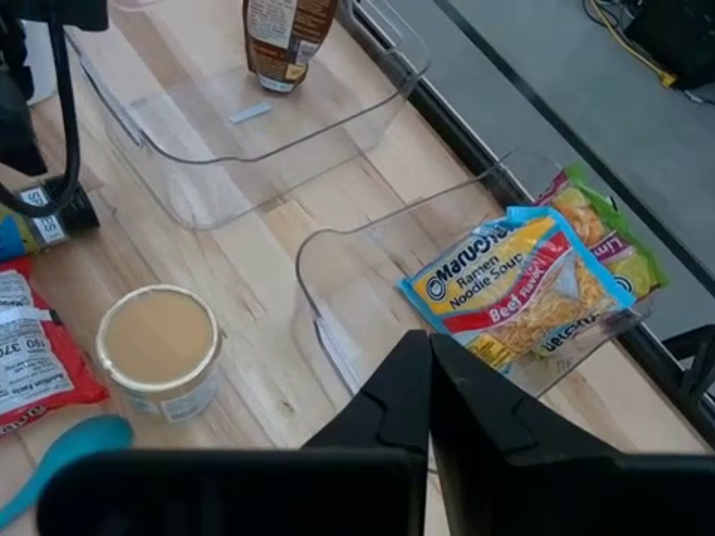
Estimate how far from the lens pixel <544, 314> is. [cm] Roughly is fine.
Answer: 35 cm.
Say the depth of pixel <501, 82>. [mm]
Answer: 2074 mm.
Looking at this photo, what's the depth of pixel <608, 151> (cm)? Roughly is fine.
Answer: 204 cm.
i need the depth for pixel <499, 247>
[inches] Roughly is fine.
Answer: 14 in.
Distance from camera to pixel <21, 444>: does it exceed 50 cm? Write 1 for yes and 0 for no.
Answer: 0
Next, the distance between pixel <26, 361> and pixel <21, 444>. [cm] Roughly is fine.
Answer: 6 cm.
